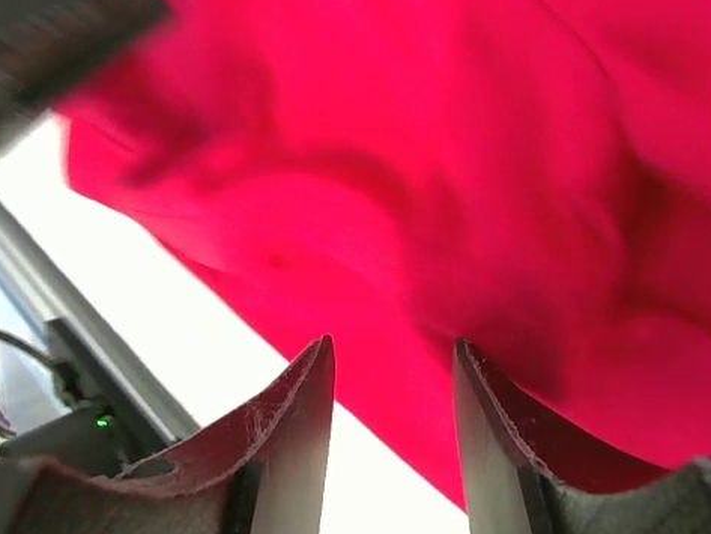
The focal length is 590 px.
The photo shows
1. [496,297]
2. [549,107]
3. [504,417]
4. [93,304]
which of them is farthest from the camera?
[93,304]

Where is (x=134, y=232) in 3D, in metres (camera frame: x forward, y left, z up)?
(0.297, 0.108, 0.017)

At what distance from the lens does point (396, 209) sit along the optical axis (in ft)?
0.49

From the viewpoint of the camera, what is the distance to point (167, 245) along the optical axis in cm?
26.2

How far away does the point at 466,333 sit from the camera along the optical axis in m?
0.15

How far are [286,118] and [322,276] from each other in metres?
0.05

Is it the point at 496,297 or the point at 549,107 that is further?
the point at 496,297

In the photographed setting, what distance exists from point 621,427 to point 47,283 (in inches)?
15.94

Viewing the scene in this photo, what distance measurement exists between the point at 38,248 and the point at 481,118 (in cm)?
38.8

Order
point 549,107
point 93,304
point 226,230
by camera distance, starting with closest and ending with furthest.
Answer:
1. point 549,107
2. point 226,230
3. point 93,304

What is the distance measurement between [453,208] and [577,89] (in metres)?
0.04

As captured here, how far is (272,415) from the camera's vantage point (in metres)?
0.10

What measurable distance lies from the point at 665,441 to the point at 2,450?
354 mm

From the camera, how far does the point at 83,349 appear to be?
0.40 meters

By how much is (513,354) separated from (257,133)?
0.10 metres

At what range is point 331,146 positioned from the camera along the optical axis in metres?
0.16

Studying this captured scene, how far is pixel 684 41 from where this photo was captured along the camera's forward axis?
0.304 feet

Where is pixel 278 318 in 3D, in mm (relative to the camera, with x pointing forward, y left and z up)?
(212, 27, -18)

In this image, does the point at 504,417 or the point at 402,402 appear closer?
the point at 504,417

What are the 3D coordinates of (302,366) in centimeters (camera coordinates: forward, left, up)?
(12.4, 1.1, -2.1)

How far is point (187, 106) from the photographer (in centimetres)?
20.5

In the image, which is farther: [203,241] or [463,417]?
[203,241]

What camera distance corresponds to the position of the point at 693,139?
95 mm
